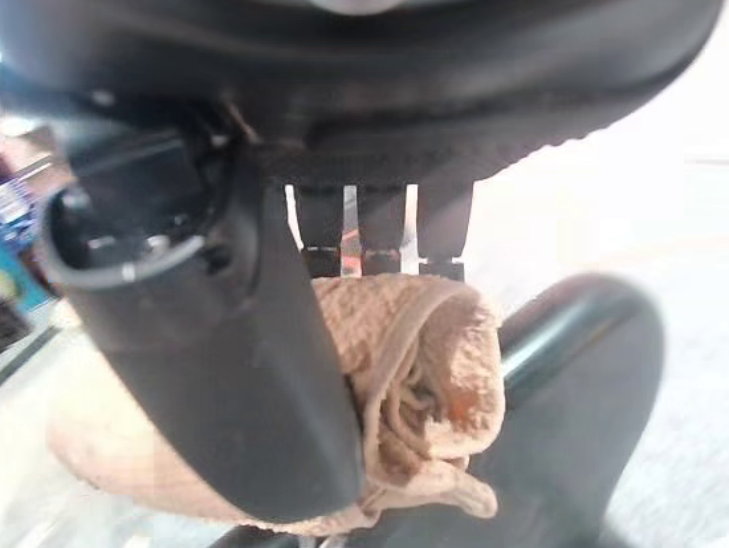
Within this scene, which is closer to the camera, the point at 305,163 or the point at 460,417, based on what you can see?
the point at 305,163

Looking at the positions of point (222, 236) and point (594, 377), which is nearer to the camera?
point (222, 236)

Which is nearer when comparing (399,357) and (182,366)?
(182,366)

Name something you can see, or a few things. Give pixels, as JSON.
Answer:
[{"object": "roll", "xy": [418, 376]}]

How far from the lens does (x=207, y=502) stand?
0.324ft

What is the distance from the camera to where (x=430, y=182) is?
2.93 inches

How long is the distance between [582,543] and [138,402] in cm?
17.5

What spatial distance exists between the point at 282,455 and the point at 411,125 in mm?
54

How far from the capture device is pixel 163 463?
10.3 cm

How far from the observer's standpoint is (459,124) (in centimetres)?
5.7

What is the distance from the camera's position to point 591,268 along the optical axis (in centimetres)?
20.0

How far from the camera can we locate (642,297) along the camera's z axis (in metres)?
0.166

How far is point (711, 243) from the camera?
0.628 feet

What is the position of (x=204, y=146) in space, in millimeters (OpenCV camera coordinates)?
(-20, -16, 51)

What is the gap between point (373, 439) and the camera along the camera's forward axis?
0.259ft

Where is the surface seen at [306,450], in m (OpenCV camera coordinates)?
(-0.010, 0.029, 0.064)

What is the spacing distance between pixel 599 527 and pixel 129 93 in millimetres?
197
